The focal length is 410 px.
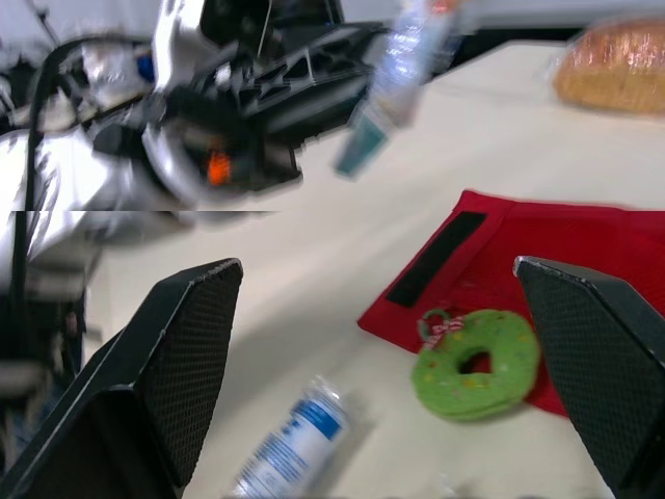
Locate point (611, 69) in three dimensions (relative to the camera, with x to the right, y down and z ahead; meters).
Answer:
(0.286, -0.188, 0.414)

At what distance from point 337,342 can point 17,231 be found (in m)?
0.196

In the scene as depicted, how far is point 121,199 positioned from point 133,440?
0.174 metres

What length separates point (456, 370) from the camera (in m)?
0.233

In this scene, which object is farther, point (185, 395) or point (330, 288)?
point (330, 288)

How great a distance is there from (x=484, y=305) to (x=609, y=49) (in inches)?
13.32

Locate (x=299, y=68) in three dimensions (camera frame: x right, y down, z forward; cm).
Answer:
(-1.3, -6.9, 15.3)

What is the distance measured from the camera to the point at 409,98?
5.05 inches

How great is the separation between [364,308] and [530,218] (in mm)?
151

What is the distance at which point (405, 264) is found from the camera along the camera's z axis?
12.88 inches

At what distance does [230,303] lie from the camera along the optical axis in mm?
92

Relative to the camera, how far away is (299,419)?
0.721 feet

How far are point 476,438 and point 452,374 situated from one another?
0.114 feet

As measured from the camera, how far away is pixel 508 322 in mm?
235

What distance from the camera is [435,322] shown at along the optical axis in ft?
0.874

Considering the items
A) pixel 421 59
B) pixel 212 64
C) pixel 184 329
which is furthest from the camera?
pixel 212 64

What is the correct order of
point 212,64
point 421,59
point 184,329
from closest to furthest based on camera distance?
point 184,329 → point 421,59 → point 212,64

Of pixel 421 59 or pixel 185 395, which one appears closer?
pixel 185 395

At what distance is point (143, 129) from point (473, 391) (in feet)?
0.701

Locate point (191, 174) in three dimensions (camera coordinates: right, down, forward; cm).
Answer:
(-6.3, -3.4, 18.1)

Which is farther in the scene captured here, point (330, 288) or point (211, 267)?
point (330, 288)

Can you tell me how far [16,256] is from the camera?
0.674 feet

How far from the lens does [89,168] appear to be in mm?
200
